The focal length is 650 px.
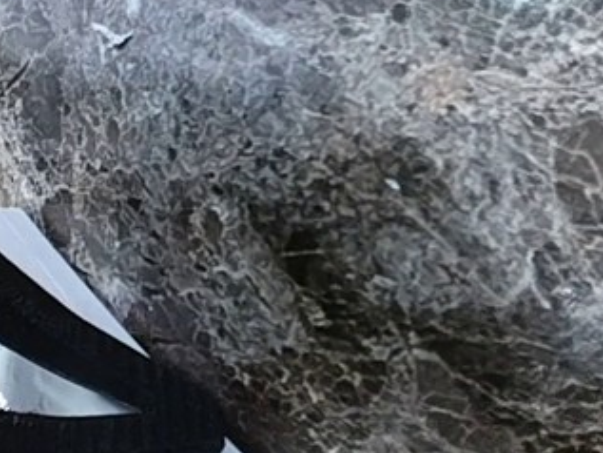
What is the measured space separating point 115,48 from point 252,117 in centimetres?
4.9

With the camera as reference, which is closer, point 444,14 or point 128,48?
point 444,14

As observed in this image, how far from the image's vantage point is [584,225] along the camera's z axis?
8.5cm

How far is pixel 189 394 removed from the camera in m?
0.122

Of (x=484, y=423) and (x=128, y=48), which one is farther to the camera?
(x=128, y=48)

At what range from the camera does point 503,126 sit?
0.092 m

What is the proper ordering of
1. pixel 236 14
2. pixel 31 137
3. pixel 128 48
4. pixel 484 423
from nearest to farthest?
1. pixel 484 423
2. pixel 236 14
3. pixel 128 48
4. pixel 31 137

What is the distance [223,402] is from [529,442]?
0.215 feet

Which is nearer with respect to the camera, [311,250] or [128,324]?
[311,250]

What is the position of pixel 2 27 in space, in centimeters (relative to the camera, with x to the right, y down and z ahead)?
(-9.6, -6.4, 18.8)

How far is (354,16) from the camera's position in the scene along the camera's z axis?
0.350ft

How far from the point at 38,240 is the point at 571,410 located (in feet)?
0.445

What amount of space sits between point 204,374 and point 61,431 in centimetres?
4.2

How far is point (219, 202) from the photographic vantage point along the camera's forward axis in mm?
129

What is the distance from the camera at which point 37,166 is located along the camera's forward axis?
17.5 centimetres

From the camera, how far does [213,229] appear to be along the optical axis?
0.130 m

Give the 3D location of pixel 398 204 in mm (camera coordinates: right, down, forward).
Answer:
(16, -4, 104)

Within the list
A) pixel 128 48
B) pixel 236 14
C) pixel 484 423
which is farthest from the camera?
pixel 128 48

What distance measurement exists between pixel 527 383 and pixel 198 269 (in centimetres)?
7.1

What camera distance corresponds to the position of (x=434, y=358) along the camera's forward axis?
0.331 feet

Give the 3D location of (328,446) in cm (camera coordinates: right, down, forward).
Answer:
(0.5, 4.0, 11.5)

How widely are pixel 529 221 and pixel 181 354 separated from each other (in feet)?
0.271

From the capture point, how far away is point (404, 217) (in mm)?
103
